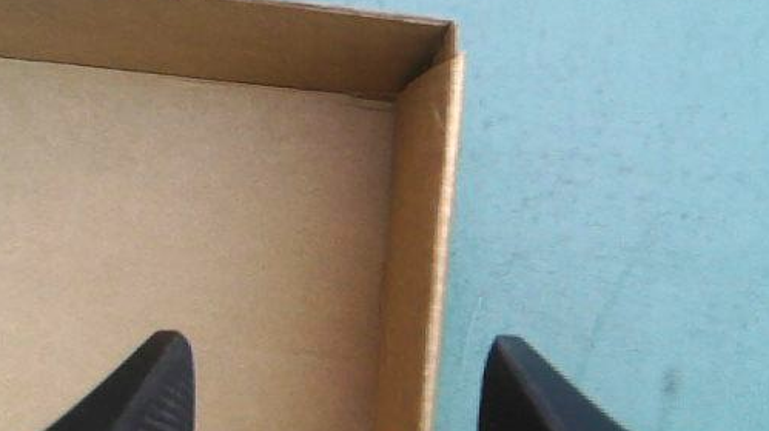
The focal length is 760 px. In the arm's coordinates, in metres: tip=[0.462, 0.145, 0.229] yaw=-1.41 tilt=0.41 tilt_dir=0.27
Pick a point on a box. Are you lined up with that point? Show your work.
Box: pixel (85, 165)
Going straight down, the gripper lands at: (348, 299)
Error right in the picture ≈ -0.092 m
Error up in the picture ≈ 0.044 m
Picture right, in the arm's axes = (cos(yaw), sin(yaw)) = (cos(-1.41), sin(-1.41)) = (0.160, -0.987)
Picture up, in the arm's axes = (-sin(yaw), cos(yaw)) = (0.987, 0.160)
Move = error right × picture right + error up × picture up = -0.092 × (0.160, -0.987) + 0.044 × (0.987, 0.160) = (0.029, 0.098) m
New position = tip + move = (0.462, 0.145) + (0.029, 0.098) = (0.491, 0.243) m
Distance to move = √(0.029² + 0.098²) = 0.102 m
Lined up (within 0.02 m)? 0.102 ≥ 0.02, so no
